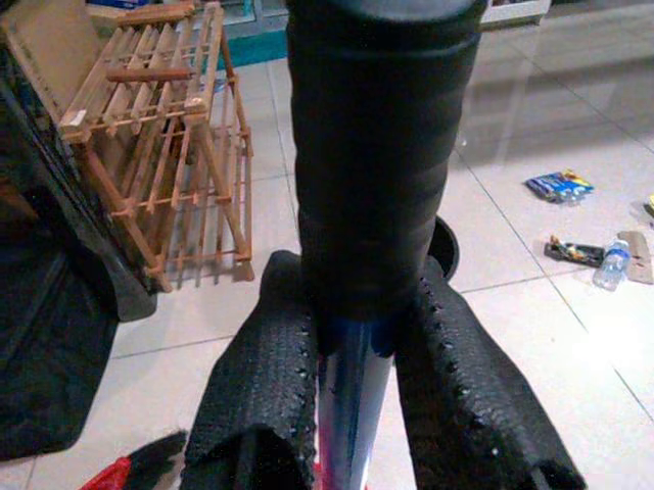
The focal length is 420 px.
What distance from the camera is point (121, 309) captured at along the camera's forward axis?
2.957ft

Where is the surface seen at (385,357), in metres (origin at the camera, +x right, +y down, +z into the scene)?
(0.012, 0.025, 0.086)

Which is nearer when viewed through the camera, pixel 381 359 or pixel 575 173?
pixel 381 359

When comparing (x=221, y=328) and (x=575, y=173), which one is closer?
(x=221, y=328)

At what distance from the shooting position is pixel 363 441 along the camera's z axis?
112 mm

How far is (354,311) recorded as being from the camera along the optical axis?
0.073 m

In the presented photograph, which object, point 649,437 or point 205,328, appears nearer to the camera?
point 649,437

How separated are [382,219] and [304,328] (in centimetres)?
2.2

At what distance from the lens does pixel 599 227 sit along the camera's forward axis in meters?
1.009

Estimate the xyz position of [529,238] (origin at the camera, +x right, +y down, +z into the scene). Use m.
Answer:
(0.498, -0.002, 1.002)

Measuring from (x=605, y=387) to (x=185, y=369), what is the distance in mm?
804

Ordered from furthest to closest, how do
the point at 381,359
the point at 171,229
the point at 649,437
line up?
the point at 171,229 > the point at 649,437 > the point at 381,359

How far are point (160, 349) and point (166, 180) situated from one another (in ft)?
1.410

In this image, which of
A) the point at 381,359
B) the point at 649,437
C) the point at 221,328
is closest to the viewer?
the point at 381,359

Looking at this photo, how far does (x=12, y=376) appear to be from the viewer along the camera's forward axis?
0.639m

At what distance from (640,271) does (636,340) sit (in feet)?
0.624

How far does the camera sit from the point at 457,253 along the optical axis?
678 millimetres

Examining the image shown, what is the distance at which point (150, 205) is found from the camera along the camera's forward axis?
0.799 meters

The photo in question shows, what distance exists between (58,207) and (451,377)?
0.810 meters

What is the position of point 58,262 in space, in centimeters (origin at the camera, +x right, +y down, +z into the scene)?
(-50.1, 4.4, 76.7)

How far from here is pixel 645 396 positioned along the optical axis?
73.2 centimetres

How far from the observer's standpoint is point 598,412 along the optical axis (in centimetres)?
72.0

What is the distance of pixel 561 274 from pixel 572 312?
10.2 centimetres
